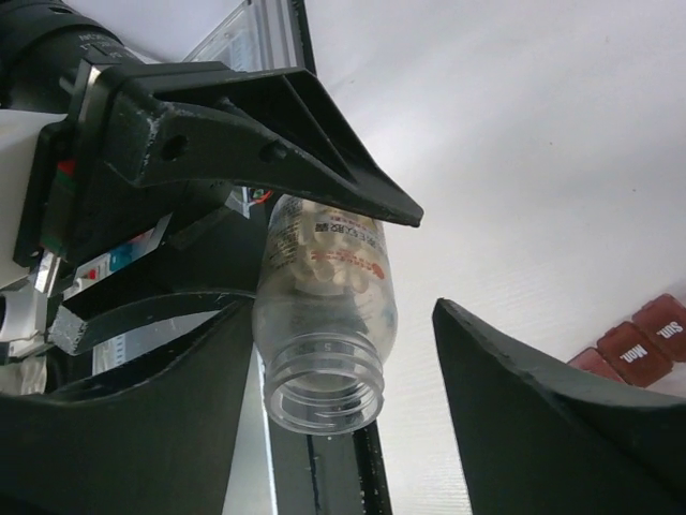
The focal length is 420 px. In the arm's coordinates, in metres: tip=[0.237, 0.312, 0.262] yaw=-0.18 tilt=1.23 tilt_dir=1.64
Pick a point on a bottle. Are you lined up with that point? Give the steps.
Bottle: pixel (325, 313)
Going straight down, the gripper lands at: (344, 307)
Offset right in the image ~ 0.007 m, ignoring height (the point only appears left of the landing spot because of the viewpoint)
Offset up in the image ~ -0.005 m
Image right, in the arm's axes = (cos(yaw), sin(yaw)) = (cos(-0.18), sin(-0.18)) = (0.984, -0.179)
Image up, in the arm's axes = (-sin(yaw), cos(yaw)) = (0.179, 0.984)
Move = offset right * image right + offset up * image up = 0.007 * (0.984, -0.179) + (-0.005) * (0.179, 0.984) = (0.006, -0.006) m
Goal = tip + move = (0.237, 0.312) + (0.006, -0.006) = (0.243, 0.306) m
Length of the move = sqrt(0.006**2 + (-0.006)**2) = 0.008 m
Lined up (within 0.02 m)? 0.008 < 0.02, so yes
